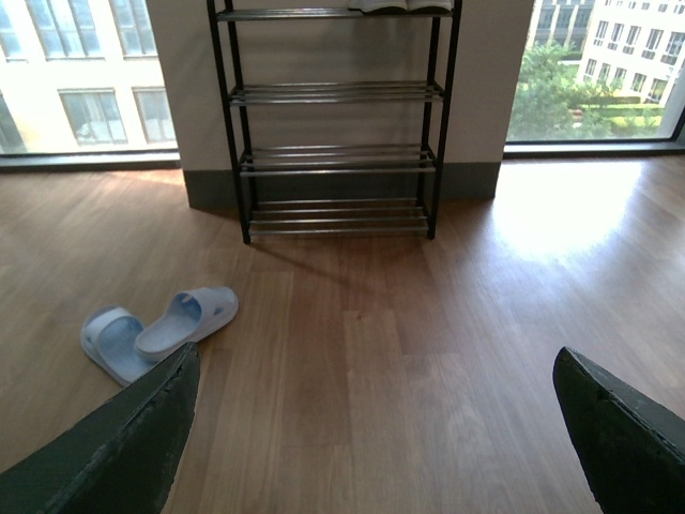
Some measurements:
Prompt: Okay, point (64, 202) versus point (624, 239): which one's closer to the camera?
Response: point (624, 239)

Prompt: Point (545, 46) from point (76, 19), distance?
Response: 154.1 centimetres

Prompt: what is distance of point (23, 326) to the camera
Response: 85.5 centimetres

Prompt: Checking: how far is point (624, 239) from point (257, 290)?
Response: 95.8 centimetres

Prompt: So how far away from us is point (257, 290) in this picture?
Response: 95.1 centimetres

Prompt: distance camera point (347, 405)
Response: 69.5 centimetres

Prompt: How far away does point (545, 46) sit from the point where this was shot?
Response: 143.1 centimetres

